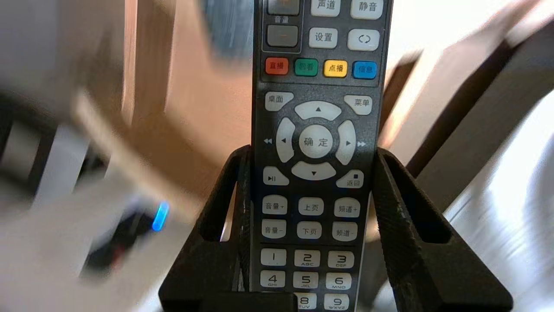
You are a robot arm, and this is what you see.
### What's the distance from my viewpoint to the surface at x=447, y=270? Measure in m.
around 0.062 metres

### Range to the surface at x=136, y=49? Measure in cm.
around 28.2 centimetres

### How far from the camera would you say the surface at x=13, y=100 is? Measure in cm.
around 43.0 centimetres

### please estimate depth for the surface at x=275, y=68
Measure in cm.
around 9.5 centimetres

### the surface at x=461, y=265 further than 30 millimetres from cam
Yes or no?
yes

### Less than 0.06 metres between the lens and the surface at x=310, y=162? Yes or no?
no

